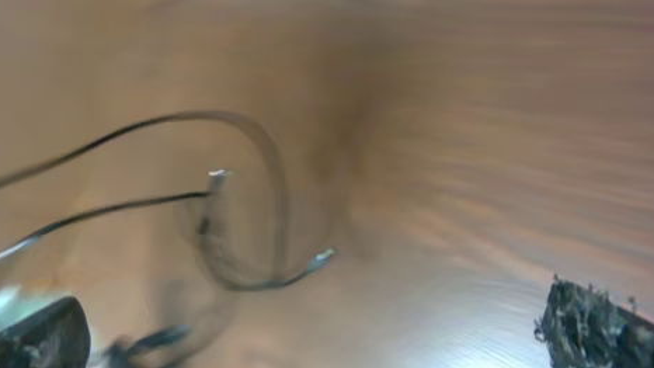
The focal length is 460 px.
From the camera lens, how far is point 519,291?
0.353m

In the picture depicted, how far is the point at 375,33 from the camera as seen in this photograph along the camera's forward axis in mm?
468

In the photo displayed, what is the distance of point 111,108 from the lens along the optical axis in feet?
3.148

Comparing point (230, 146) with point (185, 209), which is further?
point (185, 209)

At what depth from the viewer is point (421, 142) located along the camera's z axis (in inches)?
16.59

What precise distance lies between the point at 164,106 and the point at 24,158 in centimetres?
42.8

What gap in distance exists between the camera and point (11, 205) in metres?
0.969

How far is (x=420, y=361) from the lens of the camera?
0.405 metres

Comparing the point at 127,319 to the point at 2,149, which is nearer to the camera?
the point at 127,319

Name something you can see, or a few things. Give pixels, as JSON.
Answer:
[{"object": "black cable", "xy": [205, 225]}]

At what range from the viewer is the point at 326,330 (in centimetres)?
48.4

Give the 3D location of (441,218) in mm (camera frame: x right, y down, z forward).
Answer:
(99, 30, 402)

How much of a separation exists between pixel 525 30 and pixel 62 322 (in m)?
0.377

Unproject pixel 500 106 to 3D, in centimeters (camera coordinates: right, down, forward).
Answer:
(13.9, -6.3, 37.3)

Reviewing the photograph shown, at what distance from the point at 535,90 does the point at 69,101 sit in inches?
38.71

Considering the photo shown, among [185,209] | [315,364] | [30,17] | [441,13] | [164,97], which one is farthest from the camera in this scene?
[30,17]

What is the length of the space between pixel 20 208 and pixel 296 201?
797 millimetres

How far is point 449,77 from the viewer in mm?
406
